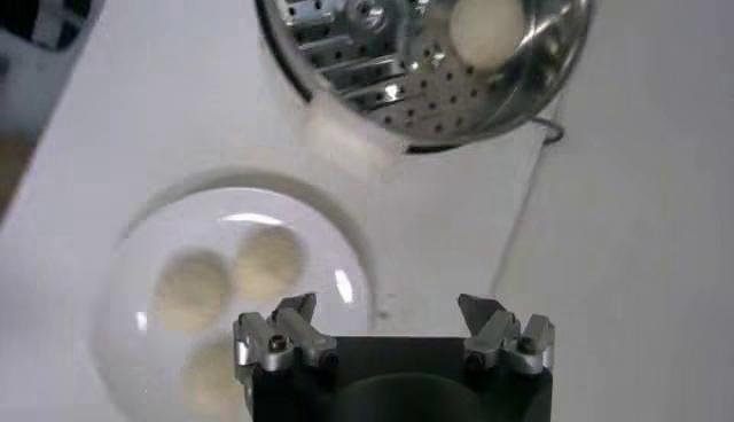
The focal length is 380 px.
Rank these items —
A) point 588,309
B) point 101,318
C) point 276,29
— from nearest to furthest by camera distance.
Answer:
point 276,29, point 101,318, point 588,309

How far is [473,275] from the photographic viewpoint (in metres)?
0.565

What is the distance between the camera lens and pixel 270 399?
5.19 inches

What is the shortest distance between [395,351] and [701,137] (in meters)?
0.697

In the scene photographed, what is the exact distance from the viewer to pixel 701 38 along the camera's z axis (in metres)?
0.635

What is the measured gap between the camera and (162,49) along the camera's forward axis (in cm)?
42.3

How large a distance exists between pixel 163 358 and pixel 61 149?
25.2 centimetres

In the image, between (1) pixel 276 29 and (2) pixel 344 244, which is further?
(2) pixel 344 244

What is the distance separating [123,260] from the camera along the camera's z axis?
415 mm

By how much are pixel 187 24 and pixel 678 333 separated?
0.742m

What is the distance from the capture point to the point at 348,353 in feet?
0.520

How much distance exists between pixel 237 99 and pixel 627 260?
1.824 ft

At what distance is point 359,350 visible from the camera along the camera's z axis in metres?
0.160

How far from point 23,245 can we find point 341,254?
1.107 ft

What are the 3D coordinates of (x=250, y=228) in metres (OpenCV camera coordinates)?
(-0.142, 0.013, 0.448)

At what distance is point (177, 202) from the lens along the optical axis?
426 millimetres

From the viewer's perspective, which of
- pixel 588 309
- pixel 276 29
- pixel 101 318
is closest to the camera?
pixel 276 29

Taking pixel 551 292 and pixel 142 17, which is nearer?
pixel 142 17

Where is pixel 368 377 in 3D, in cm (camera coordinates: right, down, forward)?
(0.0, 6.0, 14.3)

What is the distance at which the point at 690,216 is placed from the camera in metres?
0.556

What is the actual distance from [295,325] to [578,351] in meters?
0.451

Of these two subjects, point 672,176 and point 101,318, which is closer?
point 101,318

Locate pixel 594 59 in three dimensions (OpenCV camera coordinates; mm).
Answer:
(345, -244, 574)
